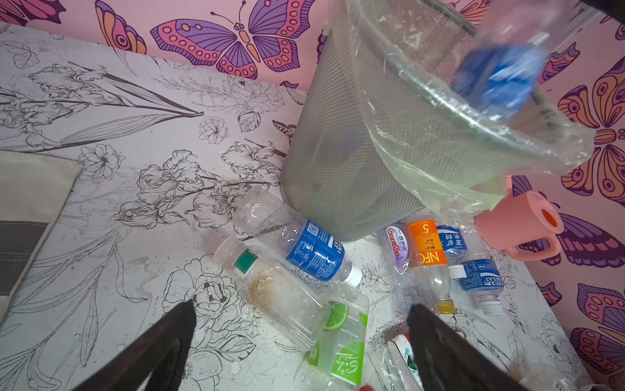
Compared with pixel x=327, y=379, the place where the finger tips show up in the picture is higher.
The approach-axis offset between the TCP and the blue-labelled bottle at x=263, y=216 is 23 cm.
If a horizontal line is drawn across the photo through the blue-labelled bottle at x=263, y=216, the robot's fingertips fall below it.
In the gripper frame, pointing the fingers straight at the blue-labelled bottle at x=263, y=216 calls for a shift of 6 cm to the left and 10 cm down.
